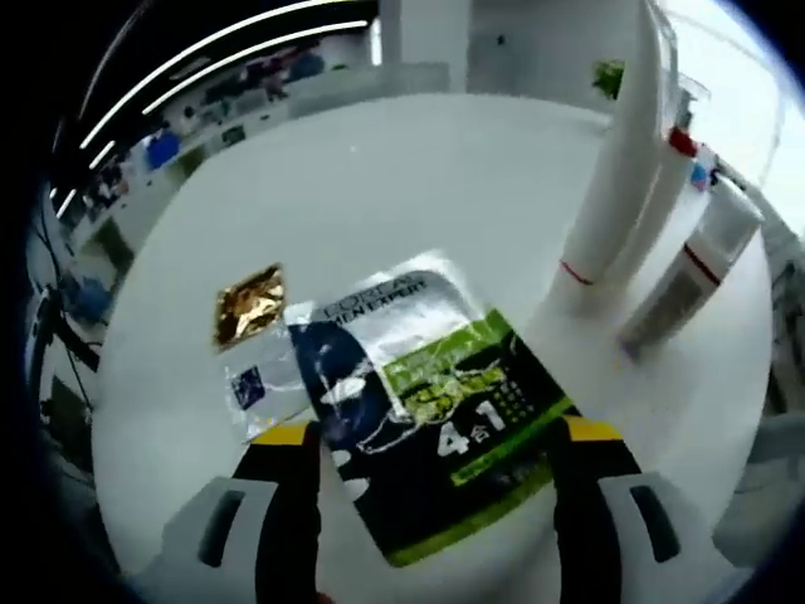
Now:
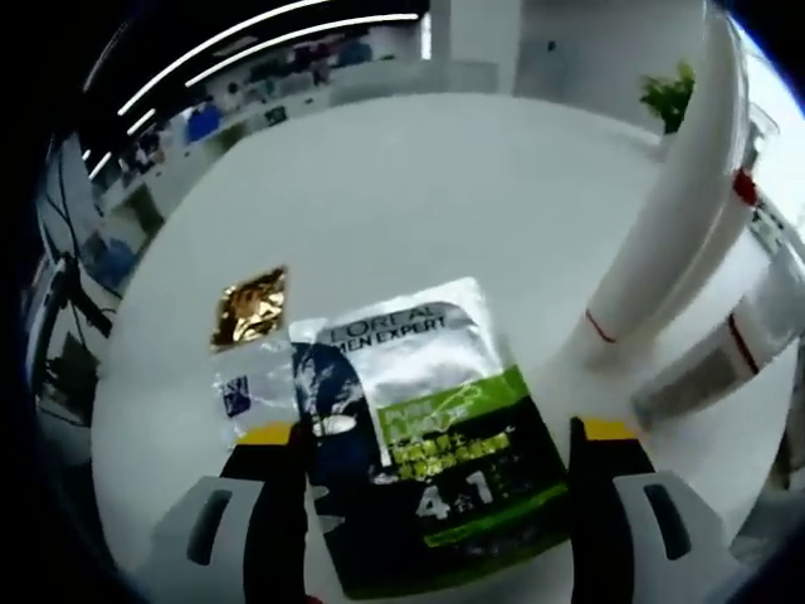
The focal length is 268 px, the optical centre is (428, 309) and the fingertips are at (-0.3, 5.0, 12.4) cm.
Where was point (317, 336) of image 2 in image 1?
[311, 316]
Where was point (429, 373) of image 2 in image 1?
[421, 327]
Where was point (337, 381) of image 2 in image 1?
[340, 350]
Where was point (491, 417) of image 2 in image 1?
[484, 354]
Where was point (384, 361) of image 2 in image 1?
[379, 325]
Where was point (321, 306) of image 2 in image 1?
[312, 289]
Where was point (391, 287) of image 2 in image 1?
[372, 265]
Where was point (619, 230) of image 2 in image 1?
[576, 198]
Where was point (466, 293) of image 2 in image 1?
[437, 260]
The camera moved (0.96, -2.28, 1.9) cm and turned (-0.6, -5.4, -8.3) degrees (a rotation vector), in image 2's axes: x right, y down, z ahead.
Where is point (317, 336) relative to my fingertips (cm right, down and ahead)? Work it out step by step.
In image 1: (311, 316)
Lens distortion: small
Corrected for the turn = (311, 316) rotated by (0.6, 5.4, 8.3) degrees = (340, 298)
Disparity in y = 298 - 336 = -38 px
Pixels from centre = 298 - 309 = -11 px
Depth = (focal length * move down - pixels from centre * move ahead) / disparity = (268 * (-2.28) - (-11) * 1.9) / (-38) = (-611.04 - (-20.9)) / (-38) = -590.14 / (-38) = 15.5 cm
Right of the camera ≈ -6.9 cm
Down from the camera ≈ 1.7 cm
From the fingertips = (right, down, depth) - fingertips = (-6.9, 1.7, 15.5) - (-0.3, 5.0, 12.4) = (-6.6, -3.3, 3.1) cm
Would closing now pinch that exact spot? no
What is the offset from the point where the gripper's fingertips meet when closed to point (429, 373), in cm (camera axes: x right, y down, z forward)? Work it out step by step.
In image 1: (421, 327)
Lens distortion: small
Corrected for the turn = (421, 327) rotated by (0.6, 5.4, 8.3) degrees = (444, 325)
Disparity in y = 325 - 373 = -48 px
Pixels from centre = 325 - 309 = 16 px
Depth = (focal length * move down - pixels from centre * move ahead) / disparity = (268 * (-2.28) - 16 * 1.9) / (-48) = (-611.04 - 30.4) / (-48) = -641.44 / (-48) = 13.4 cm
Right of the camera = (x - centre x) * depth / focal length = (429 - 428) * 13.4 / 268 = 0.1 cm
Down from the camera = (y - centre y) * depth / focal length = (373 - 309) * 13.4 / 268 = 3.2 cm
From the fingertips = (right, down, depth) - fingertips = (0.1, 3.2, 13.4) - (-0.3, 5.0, 12.4) = (0.4, -1.8, 1.0) cm
Would closing now pinch that exact spot? no
